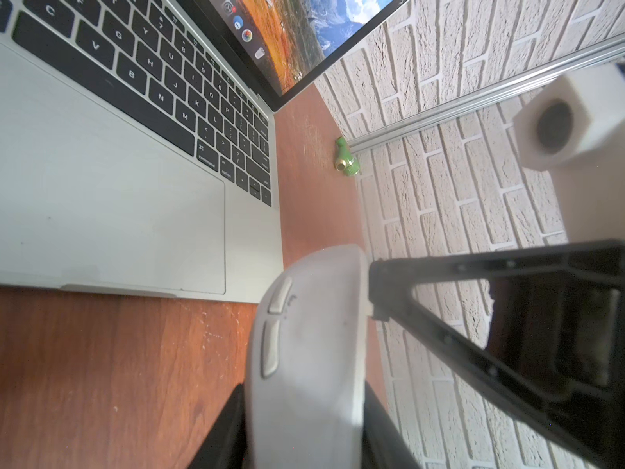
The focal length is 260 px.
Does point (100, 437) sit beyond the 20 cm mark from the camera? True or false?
False
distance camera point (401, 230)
Approx. 71.7 cm
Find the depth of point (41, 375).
Approx. 9.7 cm
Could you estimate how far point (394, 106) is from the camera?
Approx. 72.0 cm
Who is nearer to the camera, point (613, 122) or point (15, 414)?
Point (15, 414)
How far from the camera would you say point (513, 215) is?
Approx. 61.8 cm
